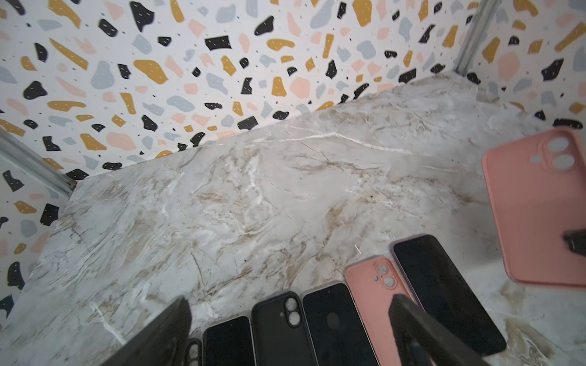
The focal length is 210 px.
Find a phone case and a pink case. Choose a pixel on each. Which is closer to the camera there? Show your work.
Phone case: at (281, 341), depth ≈ 27.8 cm
Pink case: at (532, 186), depth ≈ 22.6 cm
Comparison: 22.6 < 27.8
Closer: pink case
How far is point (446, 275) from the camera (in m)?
0.296
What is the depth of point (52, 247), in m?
0.442
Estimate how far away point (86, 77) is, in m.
0.438
